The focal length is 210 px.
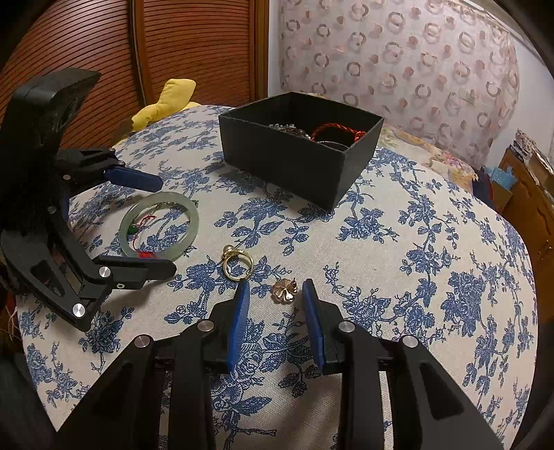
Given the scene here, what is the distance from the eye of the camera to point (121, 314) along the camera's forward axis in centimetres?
11.1

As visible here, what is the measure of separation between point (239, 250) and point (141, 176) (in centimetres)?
12.1

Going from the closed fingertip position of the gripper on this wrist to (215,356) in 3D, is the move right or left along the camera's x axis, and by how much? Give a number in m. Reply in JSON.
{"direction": "left", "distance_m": 0.023}

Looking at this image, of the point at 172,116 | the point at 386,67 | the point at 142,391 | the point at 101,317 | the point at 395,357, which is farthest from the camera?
the point at 386,67

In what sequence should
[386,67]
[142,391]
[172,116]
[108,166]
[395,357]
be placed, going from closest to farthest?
[142,391] → [395,357] → [108,166] → [172,116] → [386,67]

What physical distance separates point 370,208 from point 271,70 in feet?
7.455

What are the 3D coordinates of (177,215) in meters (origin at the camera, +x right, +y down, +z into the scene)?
(-0.085, -0.016, 0.171)

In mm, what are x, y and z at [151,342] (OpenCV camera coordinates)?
(-47, 42, 64)

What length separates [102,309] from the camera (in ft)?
0.366

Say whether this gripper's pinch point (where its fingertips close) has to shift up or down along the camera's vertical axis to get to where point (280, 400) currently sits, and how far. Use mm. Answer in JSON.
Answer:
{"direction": "down", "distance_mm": 51}

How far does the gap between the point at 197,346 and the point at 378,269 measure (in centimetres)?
12.6

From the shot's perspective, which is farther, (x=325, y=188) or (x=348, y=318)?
(x=325, y=188)

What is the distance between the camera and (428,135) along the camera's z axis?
140.6 centimetres

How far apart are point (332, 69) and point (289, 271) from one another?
2116 millimetres

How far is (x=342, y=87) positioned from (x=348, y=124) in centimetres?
191.4

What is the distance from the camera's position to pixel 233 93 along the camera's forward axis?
101.9 cm

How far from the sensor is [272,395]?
0.292 feet

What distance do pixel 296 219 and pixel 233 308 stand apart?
94 millimetres

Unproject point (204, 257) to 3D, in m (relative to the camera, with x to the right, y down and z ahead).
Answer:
(-0.050, 0.017, 0.144)

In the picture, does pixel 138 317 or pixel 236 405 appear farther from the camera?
pixel 138 317

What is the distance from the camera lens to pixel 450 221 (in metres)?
0.170

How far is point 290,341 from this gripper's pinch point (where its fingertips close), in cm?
3.2

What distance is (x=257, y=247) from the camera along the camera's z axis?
5.92 inches

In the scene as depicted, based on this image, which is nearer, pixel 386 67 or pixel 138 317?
pixel 138 317

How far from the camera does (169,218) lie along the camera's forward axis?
0.552ft

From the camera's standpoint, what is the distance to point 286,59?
1626 mm

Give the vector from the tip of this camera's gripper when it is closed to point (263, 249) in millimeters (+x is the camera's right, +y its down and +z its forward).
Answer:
(-10, -25, 20)
